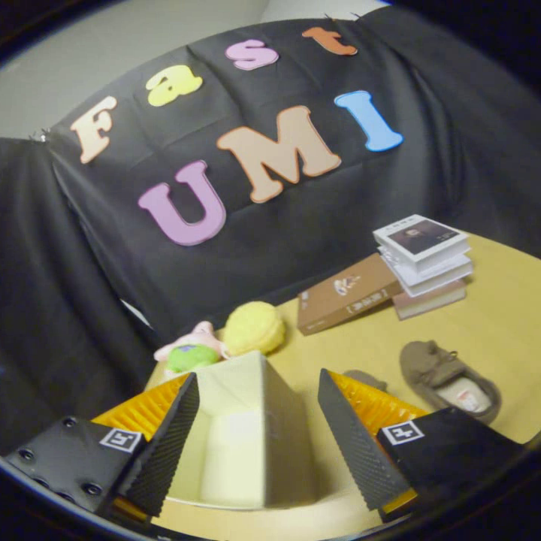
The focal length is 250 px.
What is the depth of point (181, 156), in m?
0.772
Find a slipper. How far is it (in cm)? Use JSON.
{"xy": [445, 382], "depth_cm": 21.8}
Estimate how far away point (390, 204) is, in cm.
77.6
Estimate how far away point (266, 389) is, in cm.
27.2
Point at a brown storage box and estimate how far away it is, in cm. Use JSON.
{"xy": [362, 286], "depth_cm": 54.9}
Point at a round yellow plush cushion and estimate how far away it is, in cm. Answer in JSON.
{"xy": [255, 324], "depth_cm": 56.1}
